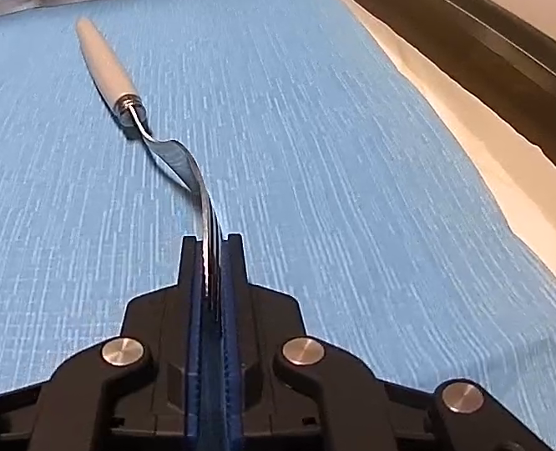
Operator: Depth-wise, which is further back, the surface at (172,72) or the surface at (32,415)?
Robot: The surface at (172,72)
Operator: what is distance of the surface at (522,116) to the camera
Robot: 0.225m
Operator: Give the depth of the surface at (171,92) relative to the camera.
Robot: 0.208m
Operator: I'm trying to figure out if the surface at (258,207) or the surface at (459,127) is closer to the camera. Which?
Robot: The surface at (258,207)
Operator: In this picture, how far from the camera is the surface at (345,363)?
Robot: 0.083m
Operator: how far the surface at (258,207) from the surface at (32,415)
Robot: 0.100m
